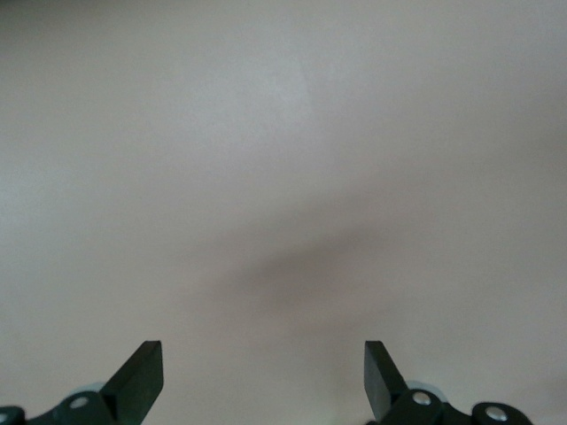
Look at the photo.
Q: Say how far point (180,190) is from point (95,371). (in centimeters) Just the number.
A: 38.8
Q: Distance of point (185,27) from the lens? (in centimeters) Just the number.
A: 51.0
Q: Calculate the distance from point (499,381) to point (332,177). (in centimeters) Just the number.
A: 49.6
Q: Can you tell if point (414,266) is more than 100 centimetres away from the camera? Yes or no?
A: no
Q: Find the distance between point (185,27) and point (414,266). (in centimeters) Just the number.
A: 52.9
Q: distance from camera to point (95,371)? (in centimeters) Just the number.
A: 63.9
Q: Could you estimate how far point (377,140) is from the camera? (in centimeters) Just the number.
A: 54.4
